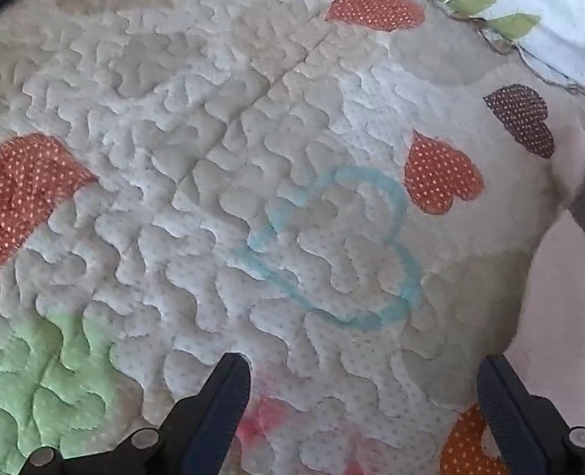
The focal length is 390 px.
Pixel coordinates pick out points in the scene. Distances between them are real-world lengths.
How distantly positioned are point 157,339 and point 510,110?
0.300m

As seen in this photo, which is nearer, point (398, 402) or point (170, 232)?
point (398, 402)

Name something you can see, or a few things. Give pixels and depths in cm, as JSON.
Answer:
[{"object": "quilt", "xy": [179, 213], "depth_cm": 19.1}]

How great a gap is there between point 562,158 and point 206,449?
28.0 centimetres

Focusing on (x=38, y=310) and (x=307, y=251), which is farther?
(x=307, y=251)

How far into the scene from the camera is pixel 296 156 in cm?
22.0

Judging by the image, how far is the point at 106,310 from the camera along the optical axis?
0.159 m

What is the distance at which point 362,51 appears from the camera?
0.272 metres

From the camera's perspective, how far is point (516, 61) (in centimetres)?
30.2

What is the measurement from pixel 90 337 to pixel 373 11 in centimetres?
32.1

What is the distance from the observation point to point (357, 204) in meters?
0.212

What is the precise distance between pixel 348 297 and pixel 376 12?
257 millimetres

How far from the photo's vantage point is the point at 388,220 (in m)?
0.211

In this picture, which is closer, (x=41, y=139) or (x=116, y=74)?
(x=41, y=139)

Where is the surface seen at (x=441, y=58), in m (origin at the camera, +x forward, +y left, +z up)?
(0.283, -0.117, 0.151)

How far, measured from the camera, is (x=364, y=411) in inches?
6.22

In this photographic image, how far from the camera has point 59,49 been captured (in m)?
0.223

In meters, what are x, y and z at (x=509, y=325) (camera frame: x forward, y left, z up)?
(0.187, -0.118, -0.048)
